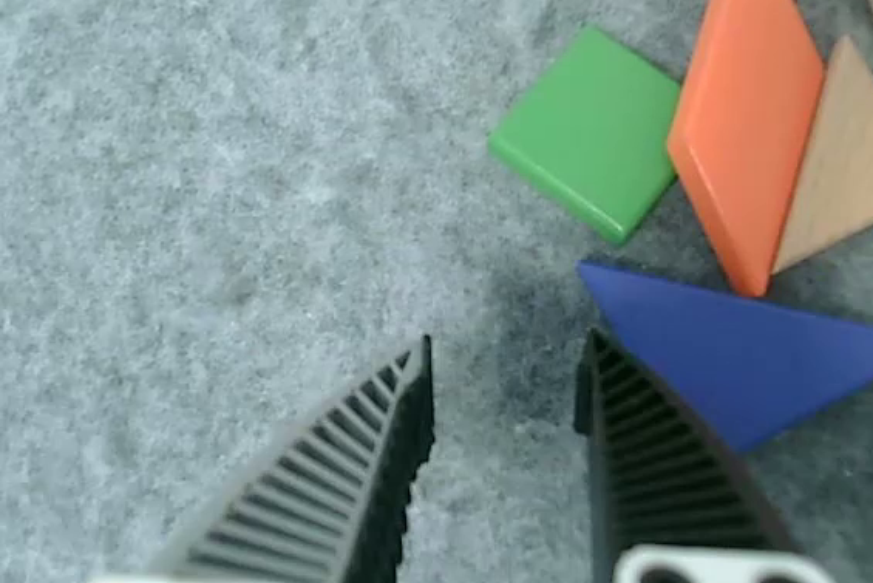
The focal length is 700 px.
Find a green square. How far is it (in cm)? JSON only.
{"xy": [591, 133], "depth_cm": 13.2}
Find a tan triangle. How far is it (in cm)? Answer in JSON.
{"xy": [849, 164], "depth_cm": 12.5}
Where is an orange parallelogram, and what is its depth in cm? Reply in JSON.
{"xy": [748, 187], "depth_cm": 12.2}
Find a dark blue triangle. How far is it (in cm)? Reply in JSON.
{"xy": [757, 359], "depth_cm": 12.1}
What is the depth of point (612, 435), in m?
0.104
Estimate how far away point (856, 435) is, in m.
0.126
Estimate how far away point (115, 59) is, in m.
0.176
